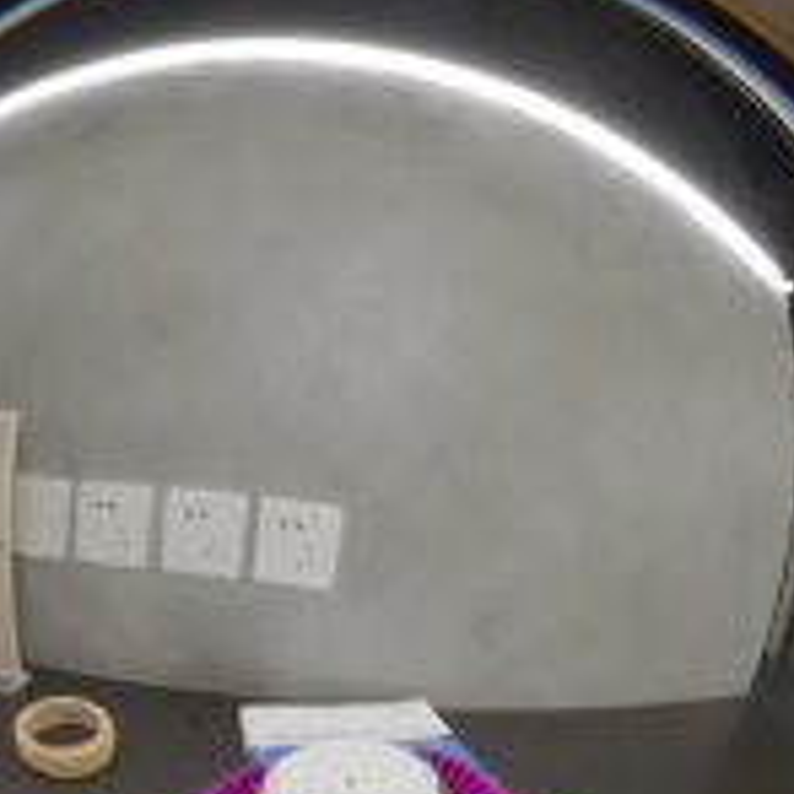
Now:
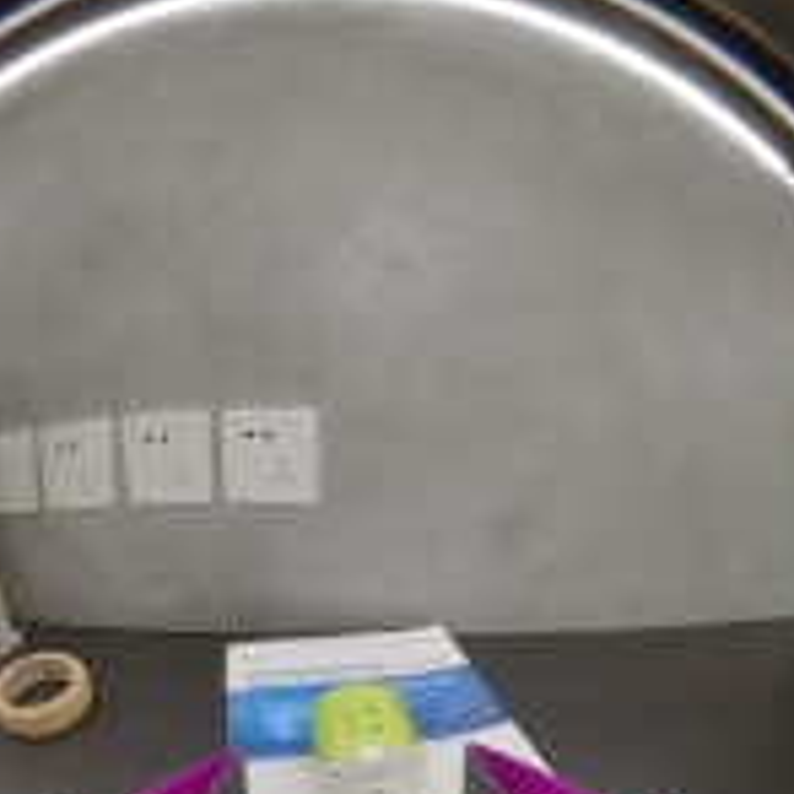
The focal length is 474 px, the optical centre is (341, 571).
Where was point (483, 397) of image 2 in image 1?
[480, 510]
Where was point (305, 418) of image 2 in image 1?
[332, 515]
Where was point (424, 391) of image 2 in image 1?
[432, 502]
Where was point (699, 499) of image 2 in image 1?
[651, 599]
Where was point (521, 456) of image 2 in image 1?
[505, 561]
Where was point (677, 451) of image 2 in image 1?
[635, 559]
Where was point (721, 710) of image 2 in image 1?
[664, 773]
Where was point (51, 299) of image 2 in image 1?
[106, 357]
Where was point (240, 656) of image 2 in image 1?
[255, 717]
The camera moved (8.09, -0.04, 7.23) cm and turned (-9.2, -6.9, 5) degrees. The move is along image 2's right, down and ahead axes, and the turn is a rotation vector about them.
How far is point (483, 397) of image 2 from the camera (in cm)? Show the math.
Match in image 1: (480, 510)
Lens distortion: too large to triangulate
Depth ≈ 45.4 cm
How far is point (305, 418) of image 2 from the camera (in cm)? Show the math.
Match in image 1: (332, 515)
Lens distortion: small
Without the rotation = (332, 515) rotated by (9.2, 6.9, -5) degrees = (381, 434)
Disparity in x = 381 - 305 = 76 px
Pixels from centre = 381 - 341 = 40 px
Depth = (focal length × move right - pixels from centre × move ahead) / disparity = (474 × 8.09 - 40 × 7.23) / 76 = (3834.66 - 289.2) / 76 = 3545.46 / 76 = 46.7 cm
